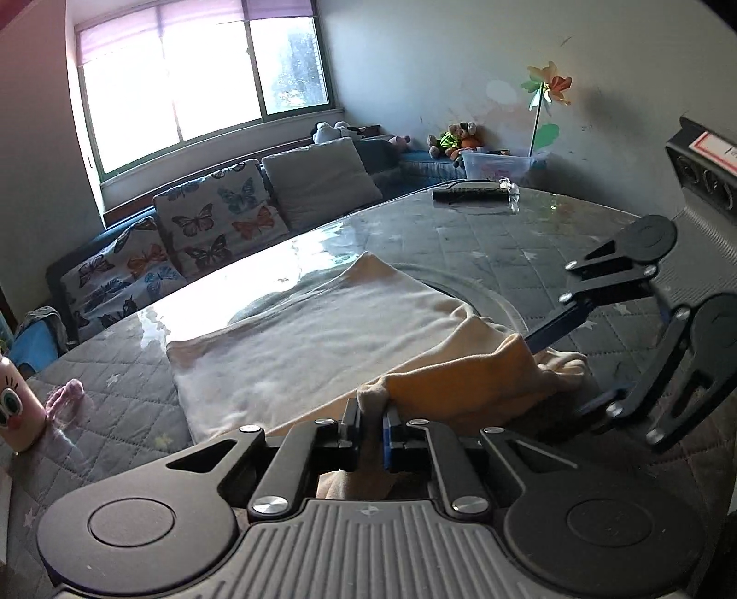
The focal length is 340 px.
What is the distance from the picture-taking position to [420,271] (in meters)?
0.429

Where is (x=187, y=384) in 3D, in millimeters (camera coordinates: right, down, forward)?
(-183, 59, 305)

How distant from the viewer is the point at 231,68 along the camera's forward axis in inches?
79.11

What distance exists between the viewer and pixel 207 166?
212.9 cm

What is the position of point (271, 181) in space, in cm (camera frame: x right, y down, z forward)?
(-55.5, -79.4, 174.0)

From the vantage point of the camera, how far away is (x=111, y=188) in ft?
5.699

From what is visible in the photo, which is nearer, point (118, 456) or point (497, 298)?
point (118, 456)

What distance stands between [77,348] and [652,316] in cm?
80.9

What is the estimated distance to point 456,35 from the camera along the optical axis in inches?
58.08

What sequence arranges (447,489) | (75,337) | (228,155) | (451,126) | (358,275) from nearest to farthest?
1. (447,489)
2. (358,275)
3. (75,337)
4. (451,126)
5. (228,155)

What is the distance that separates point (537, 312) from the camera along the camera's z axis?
0.317m

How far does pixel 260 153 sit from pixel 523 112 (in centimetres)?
170.8

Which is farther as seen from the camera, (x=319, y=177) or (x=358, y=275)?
(x=319, y=177)

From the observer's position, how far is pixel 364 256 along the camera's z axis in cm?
43.9

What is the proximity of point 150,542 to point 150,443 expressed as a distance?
0.263 m

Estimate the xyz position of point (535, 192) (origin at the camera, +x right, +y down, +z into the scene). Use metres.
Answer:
(0.366, -0.296, 0.671)

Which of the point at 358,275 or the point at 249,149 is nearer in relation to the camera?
the point at 358,275

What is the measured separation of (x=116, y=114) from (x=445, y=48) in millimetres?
2335

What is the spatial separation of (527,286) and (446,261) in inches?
4.58

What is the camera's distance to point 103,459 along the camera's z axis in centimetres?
23.0

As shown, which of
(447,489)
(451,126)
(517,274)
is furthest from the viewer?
(451,126)

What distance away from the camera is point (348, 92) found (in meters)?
2.443

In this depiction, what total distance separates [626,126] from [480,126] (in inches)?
35.80
